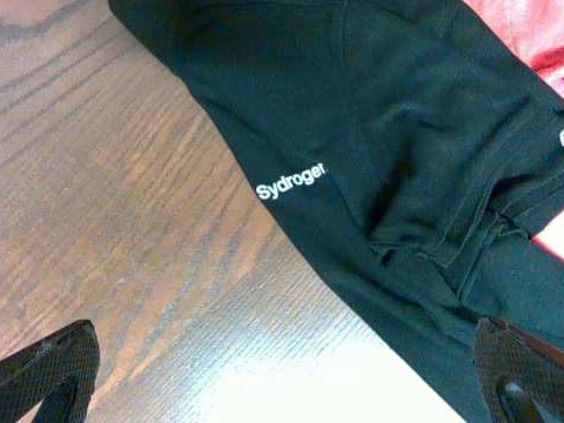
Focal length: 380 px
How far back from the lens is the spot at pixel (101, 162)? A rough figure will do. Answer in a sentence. From the viewpoint of this photo, the spot at pixel (101, 162) is 31 cm away.
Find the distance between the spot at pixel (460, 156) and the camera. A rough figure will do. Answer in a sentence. The camera sees the spot at pixel (460, 156) at a depth of 29 cm.
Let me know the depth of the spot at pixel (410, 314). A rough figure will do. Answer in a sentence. The distance between the lens and the spot at pixel (410, 314) is 30 cm.
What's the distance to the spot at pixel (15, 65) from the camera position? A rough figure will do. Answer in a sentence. The photo places the spot at pixel (15, 65) at a depth of 30 cm.
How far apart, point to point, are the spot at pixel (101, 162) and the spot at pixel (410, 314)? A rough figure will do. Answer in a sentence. Taking depth into account, the spot at pixel (101, 162) and the spot at pixel (410, 314) are 28 cm apart.
